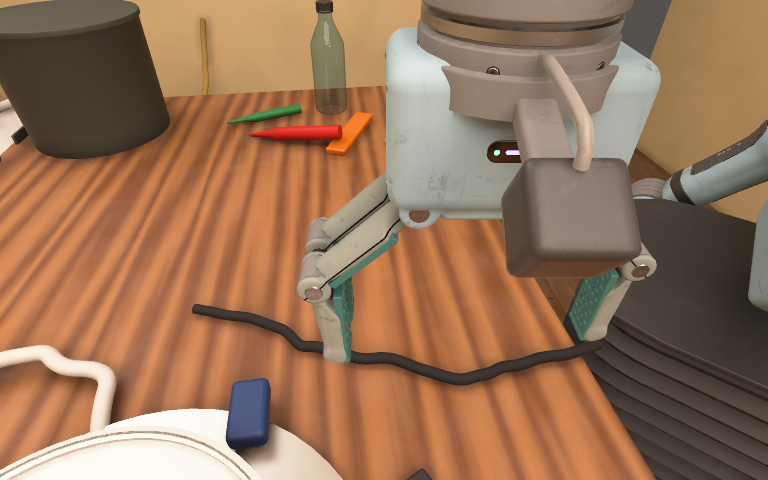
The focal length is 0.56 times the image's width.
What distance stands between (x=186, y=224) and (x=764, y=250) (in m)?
0.735

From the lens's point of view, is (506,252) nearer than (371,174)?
Yes

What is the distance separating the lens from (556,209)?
3.68 inches

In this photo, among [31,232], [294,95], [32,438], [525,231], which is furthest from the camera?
[294,95]

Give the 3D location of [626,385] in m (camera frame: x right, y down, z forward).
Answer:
(0.301, 0.181, 0.545)

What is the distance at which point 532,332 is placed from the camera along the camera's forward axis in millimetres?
502

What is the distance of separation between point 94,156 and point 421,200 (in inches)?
34.37

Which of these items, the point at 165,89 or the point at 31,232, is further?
the point at 165,89

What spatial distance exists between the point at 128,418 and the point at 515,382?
38.2cm

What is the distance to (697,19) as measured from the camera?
206.0cm

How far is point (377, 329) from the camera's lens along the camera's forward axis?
505 mm

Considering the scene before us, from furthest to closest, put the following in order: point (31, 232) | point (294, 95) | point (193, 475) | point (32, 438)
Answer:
1. point (294, 95)
2. point (31, 232)
3. point (32, 438)
4. point (193, 475)

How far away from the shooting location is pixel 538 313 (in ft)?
1.722

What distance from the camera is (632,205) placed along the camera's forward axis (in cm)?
9.4

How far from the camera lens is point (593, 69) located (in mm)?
125

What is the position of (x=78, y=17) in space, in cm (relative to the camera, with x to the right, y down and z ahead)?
(-52.6, -38.3, 75.5)

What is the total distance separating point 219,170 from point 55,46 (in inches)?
12.02

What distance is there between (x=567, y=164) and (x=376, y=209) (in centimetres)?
10.6

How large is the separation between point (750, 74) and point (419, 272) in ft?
6.820

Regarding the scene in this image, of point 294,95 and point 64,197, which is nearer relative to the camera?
point 64,197

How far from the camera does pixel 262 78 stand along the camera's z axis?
6.848 ft

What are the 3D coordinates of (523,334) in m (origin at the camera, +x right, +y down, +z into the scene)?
(0.159, 0.108, 0.500)

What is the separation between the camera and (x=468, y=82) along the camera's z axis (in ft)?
0.410
